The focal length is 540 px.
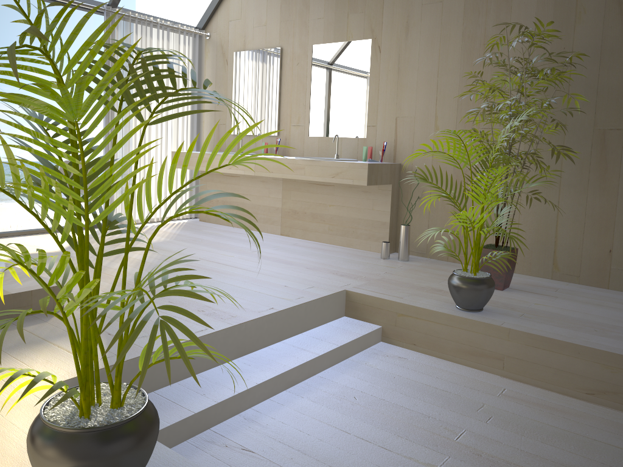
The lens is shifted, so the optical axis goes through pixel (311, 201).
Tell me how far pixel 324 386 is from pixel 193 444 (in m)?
0.75

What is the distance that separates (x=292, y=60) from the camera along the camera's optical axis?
5.27 meters

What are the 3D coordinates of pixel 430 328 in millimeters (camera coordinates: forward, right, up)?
(3034, 670, -715)

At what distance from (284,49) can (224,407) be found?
3895mm

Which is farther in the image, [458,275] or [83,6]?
[83,6]

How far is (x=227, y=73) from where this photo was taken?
230 inches

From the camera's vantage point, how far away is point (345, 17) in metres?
4.87

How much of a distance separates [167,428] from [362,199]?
9.86ft

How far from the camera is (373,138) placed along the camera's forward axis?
15.6 feet

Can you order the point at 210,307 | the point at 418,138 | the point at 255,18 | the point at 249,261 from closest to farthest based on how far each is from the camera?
the point at 210,307 → the point at 249,261 → the point at 418,138 → the point at 255,18

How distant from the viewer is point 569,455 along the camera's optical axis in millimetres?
2082

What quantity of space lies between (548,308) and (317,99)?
2854mm

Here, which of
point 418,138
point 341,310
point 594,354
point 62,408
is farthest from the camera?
point 418,138

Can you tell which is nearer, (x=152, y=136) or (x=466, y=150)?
(x=466, y=150)

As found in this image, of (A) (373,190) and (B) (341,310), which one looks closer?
(B) (341,310)

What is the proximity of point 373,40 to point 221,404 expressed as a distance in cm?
347

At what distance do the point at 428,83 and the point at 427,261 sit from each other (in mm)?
1452

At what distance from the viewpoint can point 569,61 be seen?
3.76 meters

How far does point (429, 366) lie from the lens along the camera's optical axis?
289 centimetres

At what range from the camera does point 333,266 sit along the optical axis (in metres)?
4.04

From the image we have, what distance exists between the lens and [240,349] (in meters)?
2.66

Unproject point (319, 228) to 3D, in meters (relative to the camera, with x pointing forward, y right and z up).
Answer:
(5.00, 0.08, -0.26)

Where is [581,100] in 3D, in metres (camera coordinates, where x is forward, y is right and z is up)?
(3.73, 1.87, 0.70)
